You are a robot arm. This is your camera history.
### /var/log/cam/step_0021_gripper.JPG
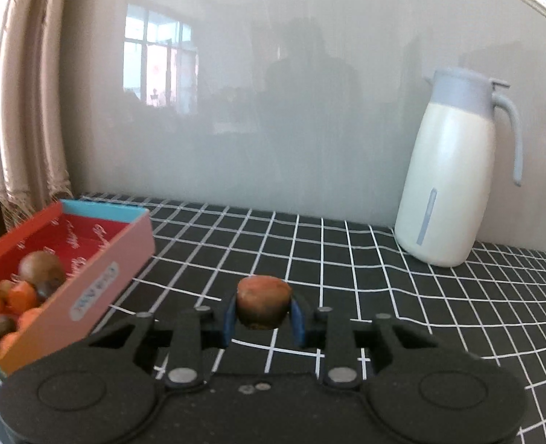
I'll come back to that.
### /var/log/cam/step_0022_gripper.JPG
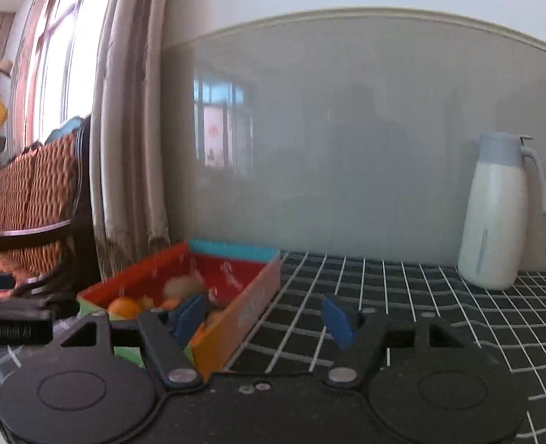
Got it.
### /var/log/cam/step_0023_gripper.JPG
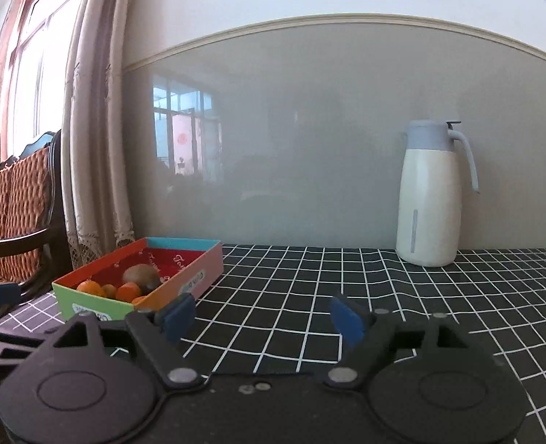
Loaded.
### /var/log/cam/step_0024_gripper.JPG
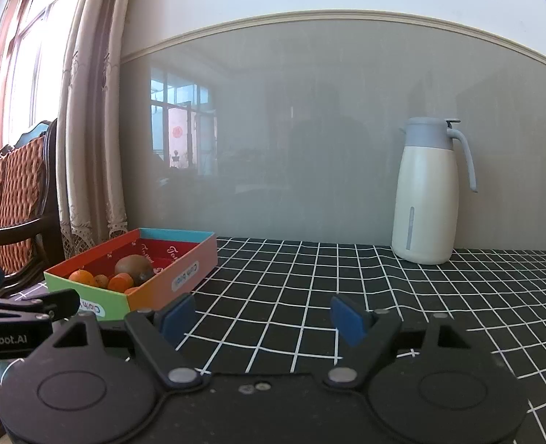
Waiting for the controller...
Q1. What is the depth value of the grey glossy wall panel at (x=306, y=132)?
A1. 553 millimetres.

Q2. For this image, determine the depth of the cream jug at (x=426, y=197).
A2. 406 millimetres.

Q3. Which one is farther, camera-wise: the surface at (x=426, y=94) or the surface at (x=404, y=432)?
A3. The surface at (x=426, y=94).

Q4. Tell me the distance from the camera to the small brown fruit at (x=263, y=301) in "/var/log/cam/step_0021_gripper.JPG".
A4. 118 millimetres.

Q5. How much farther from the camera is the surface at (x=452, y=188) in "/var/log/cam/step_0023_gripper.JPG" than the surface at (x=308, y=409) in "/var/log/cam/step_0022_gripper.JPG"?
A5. 344 millimetres.

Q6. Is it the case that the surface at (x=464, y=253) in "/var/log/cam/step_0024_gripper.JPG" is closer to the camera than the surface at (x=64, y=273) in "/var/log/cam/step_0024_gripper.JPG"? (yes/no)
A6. No.

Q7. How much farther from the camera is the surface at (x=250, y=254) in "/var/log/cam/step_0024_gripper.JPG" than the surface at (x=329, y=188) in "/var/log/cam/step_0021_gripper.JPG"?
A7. 80 millimetres.

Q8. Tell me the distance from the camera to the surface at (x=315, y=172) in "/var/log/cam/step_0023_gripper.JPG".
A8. 569 millimetres.

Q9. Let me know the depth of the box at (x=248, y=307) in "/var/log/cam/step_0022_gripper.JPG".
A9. 277 millimetres.

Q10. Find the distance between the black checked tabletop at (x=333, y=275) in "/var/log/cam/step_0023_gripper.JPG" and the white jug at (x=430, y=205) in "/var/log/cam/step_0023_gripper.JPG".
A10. 206 millimetres.

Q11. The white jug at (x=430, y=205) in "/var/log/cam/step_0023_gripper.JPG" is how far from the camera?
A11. 404 millimetres.

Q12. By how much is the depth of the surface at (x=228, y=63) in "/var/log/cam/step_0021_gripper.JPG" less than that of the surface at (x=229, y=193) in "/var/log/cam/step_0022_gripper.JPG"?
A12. 242 millimetres.

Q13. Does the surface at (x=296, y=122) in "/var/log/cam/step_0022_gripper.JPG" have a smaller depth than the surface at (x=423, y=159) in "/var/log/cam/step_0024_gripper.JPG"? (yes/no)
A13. No.

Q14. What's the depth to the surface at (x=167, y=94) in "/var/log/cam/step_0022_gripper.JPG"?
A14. 637 millimetres.

